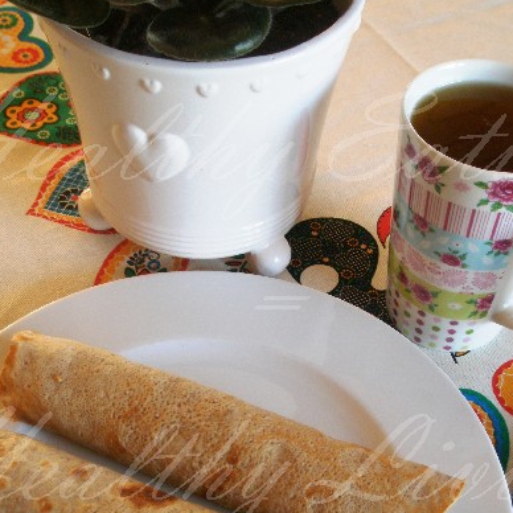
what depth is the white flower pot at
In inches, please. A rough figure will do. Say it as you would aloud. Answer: twenty-one inches
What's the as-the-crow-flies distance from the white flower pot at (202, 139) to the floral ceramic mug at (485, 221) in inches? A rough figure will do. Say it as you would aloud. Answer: five inches
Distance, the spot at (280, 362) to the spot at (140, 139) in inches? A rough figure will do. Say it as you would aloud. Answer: five inches
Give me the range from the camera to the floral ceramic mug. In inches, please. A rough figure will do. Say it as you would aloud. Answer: twenty inches
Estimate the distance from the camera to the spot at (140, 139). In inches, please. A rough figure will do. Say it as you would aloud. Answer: twenty-one inches
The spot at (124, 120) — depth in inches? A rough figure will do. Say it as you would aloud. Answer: twenty inches
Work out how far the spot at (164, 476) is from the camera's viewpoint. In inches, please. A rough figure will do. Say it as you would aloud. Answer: twenty inches
